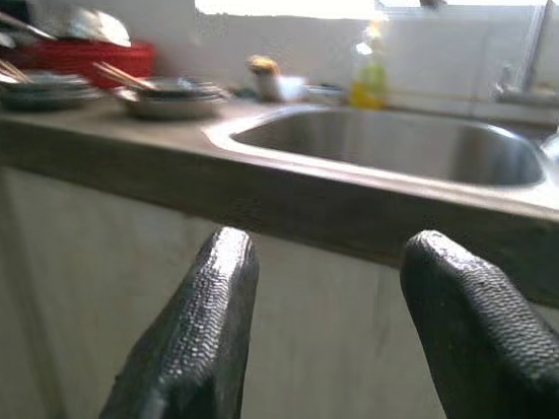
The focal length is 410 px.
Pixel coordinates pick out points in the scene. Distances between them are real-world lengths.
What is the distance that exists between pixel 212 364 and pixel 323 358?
514 millimetres

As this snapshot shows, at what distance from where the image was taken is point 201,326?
6.3cm

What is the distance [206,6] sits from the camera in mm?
1063

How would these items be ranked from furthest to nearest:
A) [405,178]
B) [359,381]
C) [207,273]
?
[359,381] → [405,178] → [207,273]

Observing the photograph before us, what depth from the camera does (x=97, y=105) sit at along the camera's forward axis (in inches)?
32.31

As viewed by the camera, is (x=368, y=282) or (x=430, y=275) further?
(x=368, y=282)

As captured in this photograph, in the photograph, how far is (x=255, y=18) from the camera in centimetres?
99.8

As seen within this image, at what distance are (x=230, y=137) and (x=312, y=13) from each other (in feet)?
1.58

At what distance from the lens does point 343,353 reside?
51.8 cm

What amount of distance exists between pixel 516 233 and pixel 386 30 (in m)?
0.65

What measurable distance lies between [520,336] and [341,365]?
1.653 feet

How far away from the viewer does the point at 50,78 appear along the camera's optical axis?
0.82 m

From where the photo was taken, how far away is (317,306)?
511 millimetres

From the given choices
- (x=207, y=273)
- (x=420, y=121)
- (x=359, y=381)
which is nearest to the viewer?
(x=207, y=273)

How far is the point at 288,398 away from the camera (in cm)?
59.8

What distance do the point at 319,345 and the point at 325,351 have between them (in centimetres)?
1.1

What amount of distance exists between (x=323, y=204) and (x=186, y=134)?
25.3 centimetres

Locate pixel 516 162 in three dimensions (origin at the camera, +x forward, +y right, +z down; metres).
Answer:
(0.678, 0.397, -0.078)

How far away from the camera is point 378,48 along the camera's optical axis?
0.84 meters

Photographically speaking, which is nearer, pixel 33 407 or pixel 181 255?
pixel 181 255

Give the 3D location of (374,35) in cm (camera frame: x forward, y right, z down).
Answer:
(83.3, 19.4, -35.5)

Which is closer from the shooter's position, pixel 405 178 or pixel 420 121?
pixel 405 178

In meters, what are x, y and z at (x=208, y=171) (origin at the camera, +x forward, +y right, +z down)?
(0.493, -0.084, -0.044)
